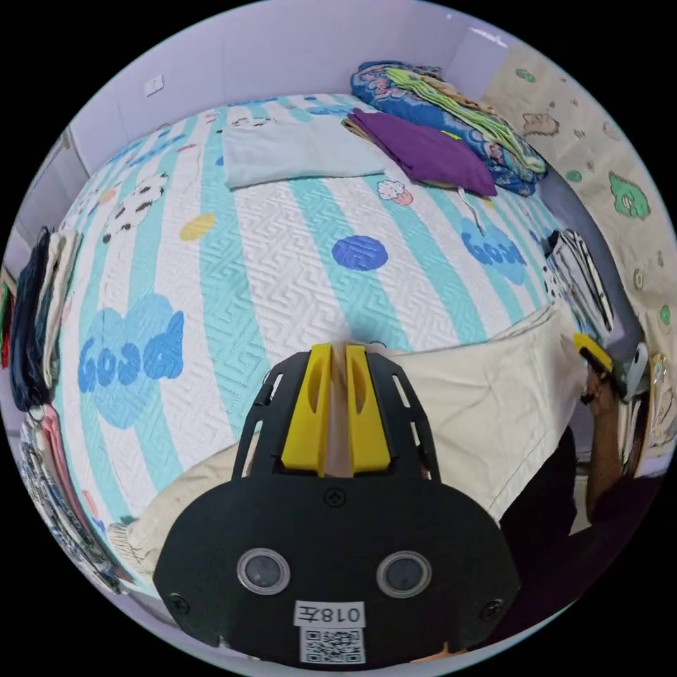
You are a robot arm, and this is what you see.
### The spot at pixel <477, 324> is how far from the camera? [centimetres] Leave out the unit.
25.4

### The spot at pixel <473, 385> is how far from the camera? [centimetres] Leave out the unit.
22.7

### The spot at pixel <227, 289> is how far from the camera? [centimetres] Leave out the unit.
20.7

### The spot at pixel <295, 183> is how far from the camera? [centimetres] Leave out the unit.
26.8

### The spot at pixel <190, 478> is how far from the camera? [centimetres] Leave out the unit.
14.7

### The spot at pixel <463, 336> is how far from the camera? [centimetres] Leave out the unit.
24.5

